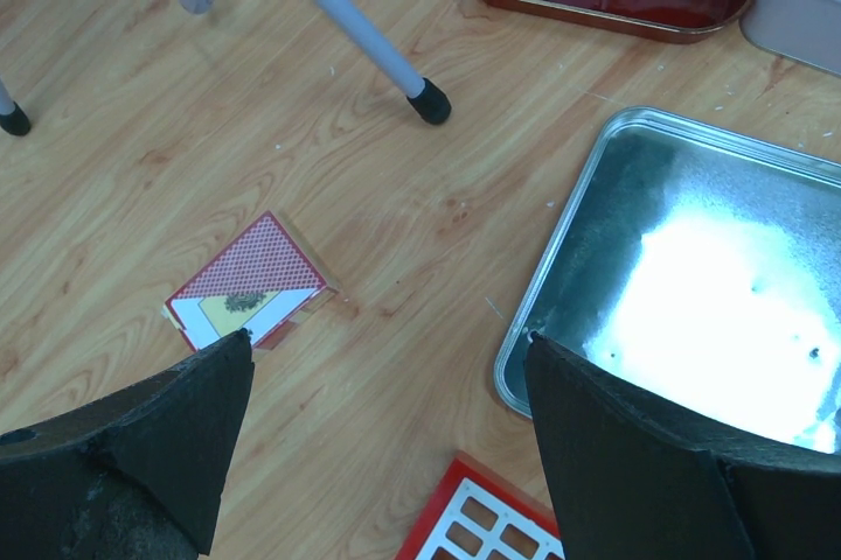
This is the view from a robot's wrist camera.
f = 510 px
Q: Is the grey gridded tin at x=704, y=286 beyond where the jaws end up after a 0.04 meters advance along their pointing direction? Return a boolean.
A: True
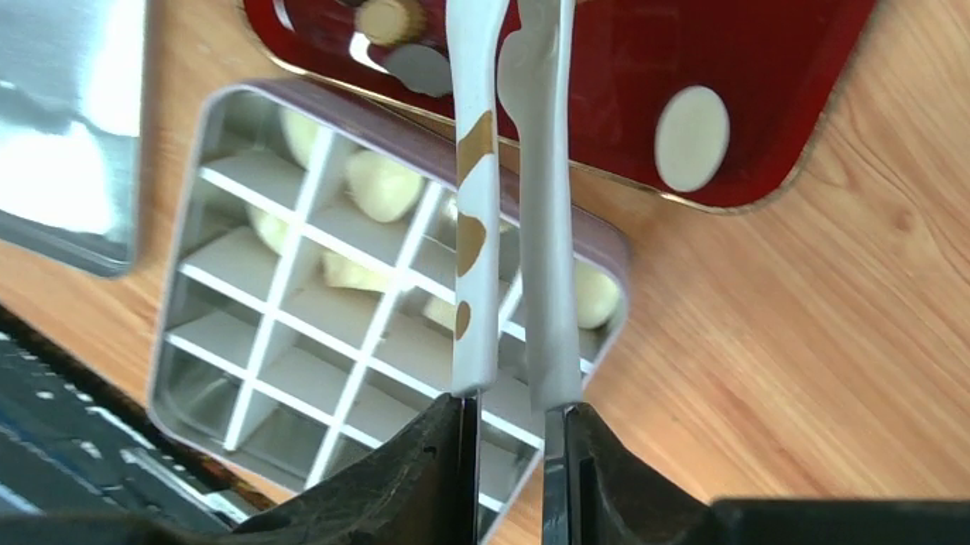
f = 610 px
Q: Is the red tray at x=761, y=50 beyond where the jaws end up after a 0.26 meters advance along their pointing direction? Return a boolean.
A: False
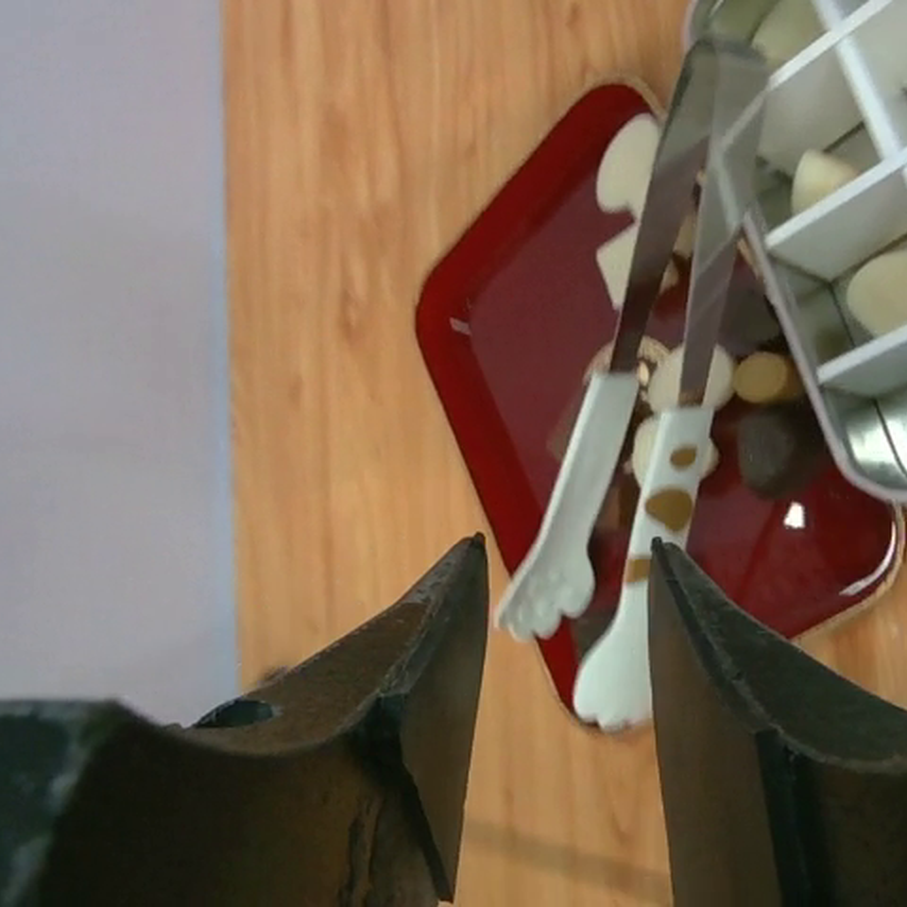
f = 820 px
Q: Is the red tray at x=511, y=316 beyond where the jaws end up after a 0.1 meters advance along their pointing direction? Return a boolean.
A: True
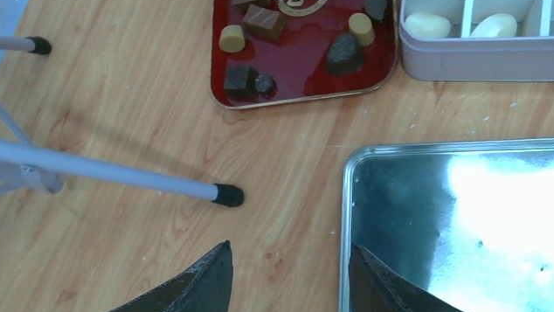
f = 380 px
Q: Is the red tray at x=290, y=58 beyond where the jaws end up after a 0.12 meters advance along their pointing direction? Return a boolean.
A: True
